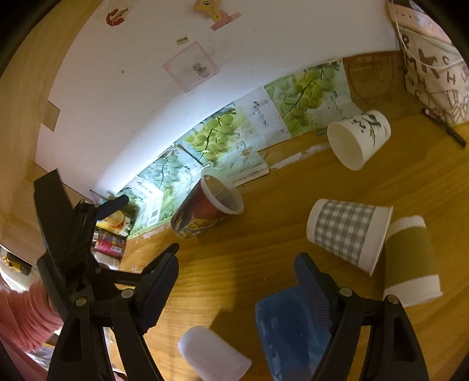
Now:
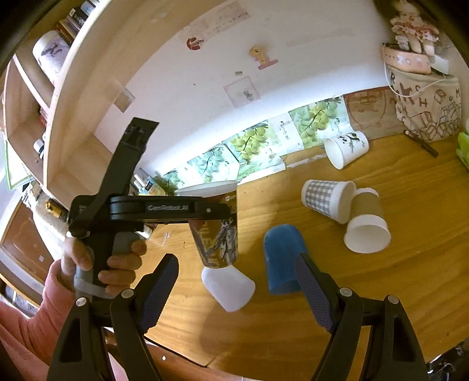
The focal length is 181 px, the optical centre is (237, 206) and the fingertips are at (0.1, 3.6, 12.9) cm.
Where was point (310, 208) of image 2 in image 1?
[322, 248]
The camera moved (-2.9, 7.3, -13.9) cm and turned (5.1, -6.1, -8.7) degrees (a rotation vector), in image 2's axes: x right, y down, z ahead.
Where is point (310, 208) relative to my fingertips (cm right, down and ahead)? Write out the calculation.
Same point in image 1: (322, 248)
Lens distortion: significant, but it mostly cancels in the depth
Without the rotation = (322, 248) rotated by (-5.1, 6.1, 8.7) degrees = (340, 284)
Shift in y = 284 − 208 = 76 px
Pixels from centre = 284 − 206 = 78 px
Depth = (focal length × move down − pixels from centre × move ahead) ÷ shift = (181 × 7.3 − 78 × (-13.9)) ÷ 76 = (1321.3 − (-1084.2)) ÷ 76 = 2405.5 ÷ 76 = 31.7 cm
Right of the camera ≈ 13.6 cm
Down from the camera ≈ 0.4 cm
Offset = (right, down, depth) − fingertips = (13.6, 0.4, 31.7) − (0.1, 3.6, 12.9) = (13.5, -3.2, 18.8) cm
Would closing now pinch that exact spot? no
